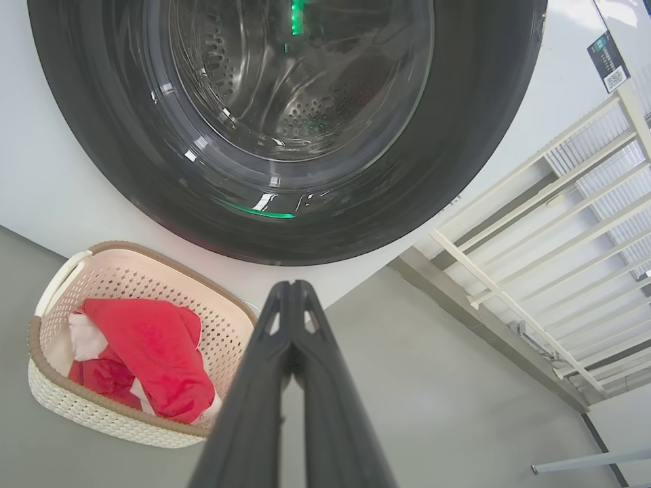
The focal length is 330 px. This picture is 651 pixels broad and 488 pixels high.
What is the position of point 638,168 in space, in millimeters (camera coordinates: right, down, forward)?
(1195, -290, 1322)

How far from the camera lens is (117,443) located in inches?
15.87

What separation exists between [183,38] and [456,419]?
124.5 cm

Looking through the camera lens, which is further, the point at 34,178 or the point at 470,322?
the point at 470,322

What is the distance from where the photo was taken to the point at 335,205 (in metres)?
0.42

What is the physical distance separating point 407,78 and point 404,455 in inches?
32.79

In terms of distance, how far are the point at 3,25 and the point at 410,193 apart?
0.48m

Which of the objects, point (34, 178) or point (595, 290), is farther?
point (595, 290)

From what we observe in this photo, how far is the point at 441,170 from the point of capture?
389mm

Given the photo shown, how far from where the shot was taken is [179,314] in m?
0.48

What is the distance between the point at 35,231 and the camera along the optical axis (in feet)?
1.48

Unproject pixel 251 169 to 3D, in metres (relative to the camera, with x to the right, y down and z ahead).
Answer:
(-0.100, -0.100, 0.434)

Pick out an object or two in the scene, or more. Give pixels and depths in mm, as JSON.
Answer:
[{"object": "door", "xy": [128, 190], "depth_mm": 379}, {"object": "white railing", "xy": [603, 257], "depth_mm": 1580}, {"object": "basket", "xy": [60, 400], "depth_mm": 313}, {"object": "clothes", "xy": [148, 346], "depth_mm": 402}]

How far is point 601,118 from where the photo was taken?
125.7cm

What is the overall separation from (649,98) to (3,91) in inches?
69.70

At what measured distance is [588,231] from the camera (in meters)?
1.52

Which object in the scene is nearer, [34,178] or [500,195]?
[34,178]

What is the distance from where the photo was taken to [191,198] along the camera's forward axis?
397 millimetres
